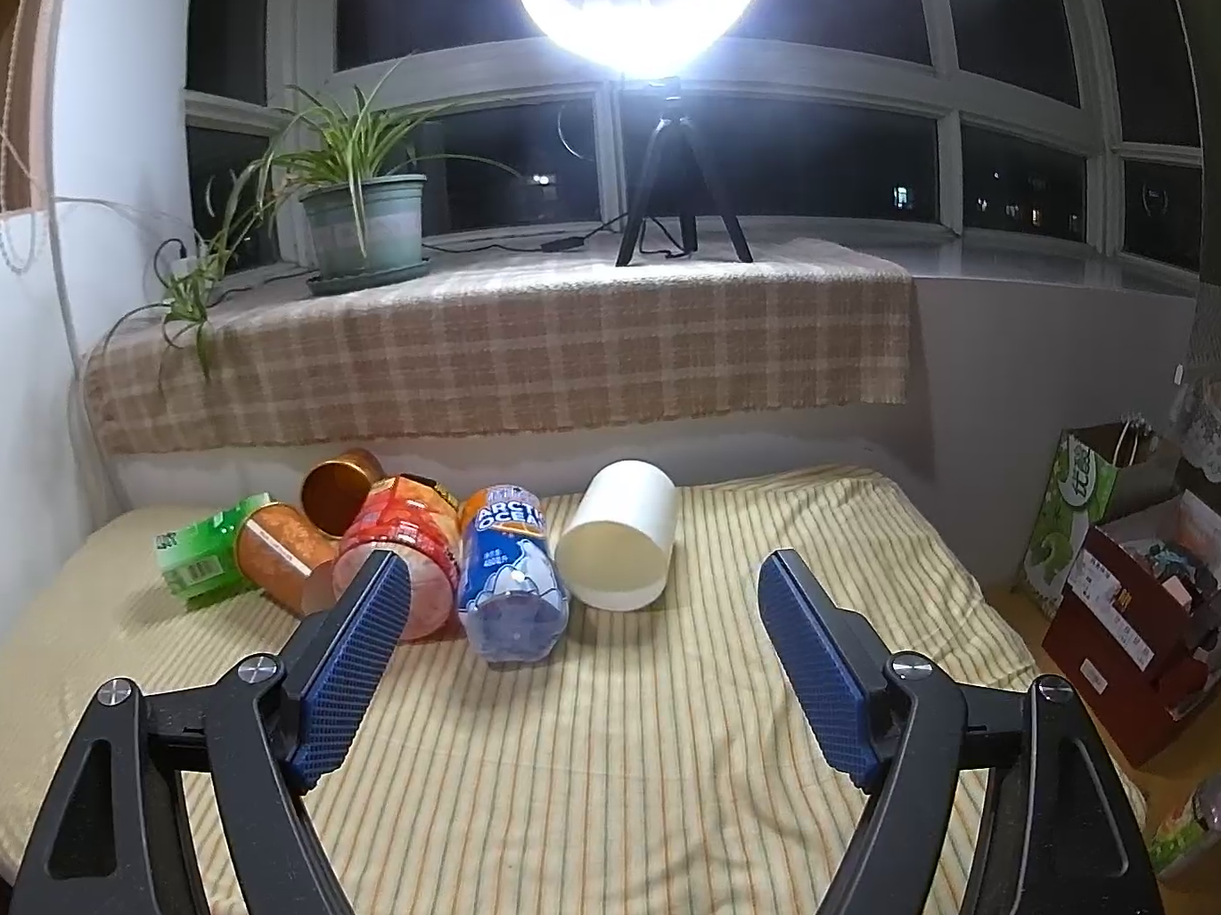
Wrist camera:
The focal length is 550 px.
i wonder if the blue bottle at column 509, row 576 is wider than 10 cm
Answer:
No
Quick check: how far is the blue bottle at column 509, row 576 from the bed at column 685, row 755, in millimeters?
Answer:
My estimate is 136 mm.
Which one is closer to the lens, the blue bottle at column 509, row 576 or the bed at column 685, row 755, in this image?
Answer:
Looks like the bed.
